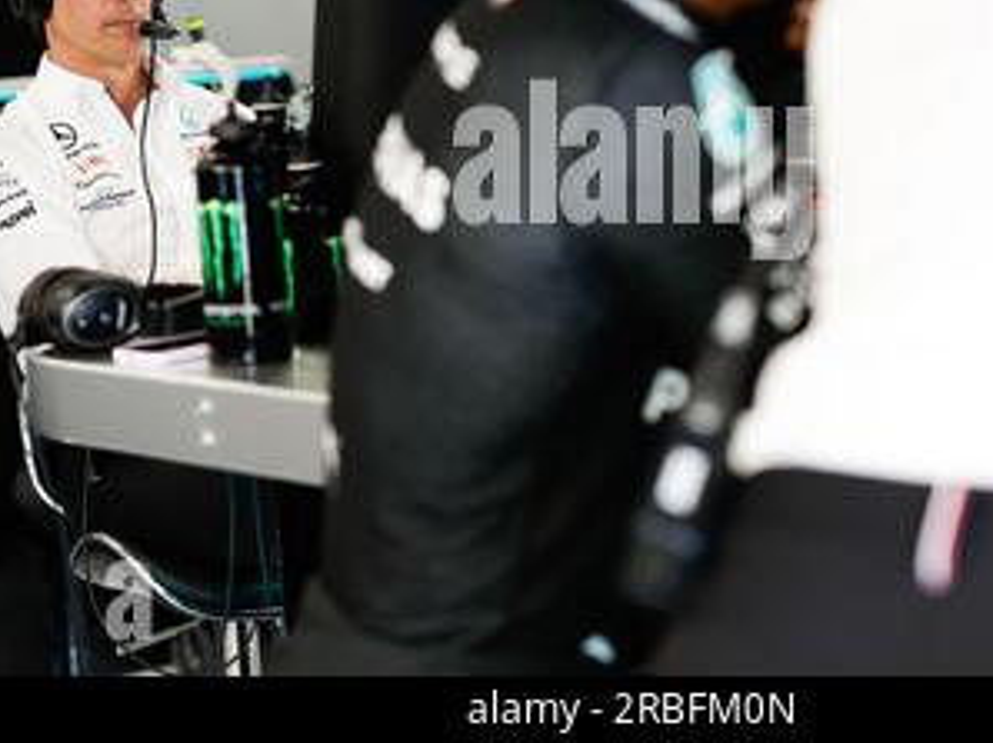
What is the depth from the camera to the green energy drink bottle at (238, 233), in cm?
153.1
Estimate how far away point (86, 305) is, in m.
1.546
